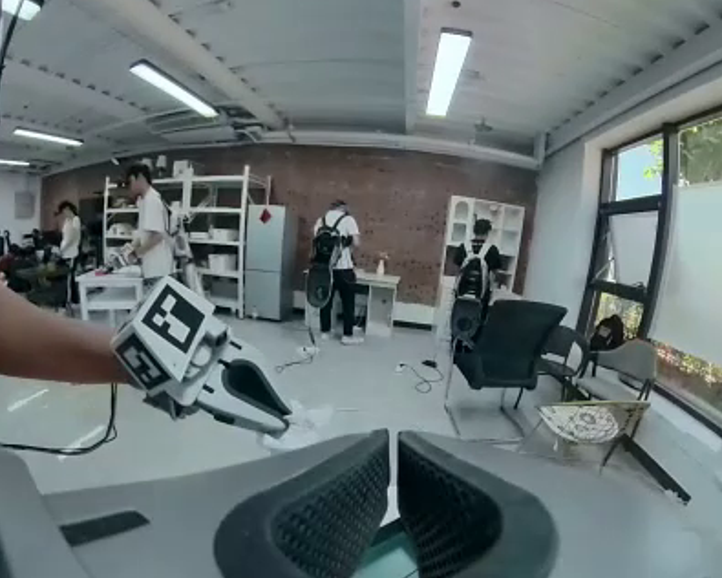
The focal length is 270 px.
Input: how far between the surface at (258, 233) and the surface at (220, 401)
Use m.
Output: About 4.32 m.
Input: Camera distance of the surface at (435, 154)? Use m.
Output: About 4.25 m.
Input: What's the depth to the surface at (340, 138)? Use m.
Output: About 4.08 m.
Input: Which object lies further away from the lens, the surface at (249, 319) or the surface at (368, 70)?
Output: The surface at (249, 319).
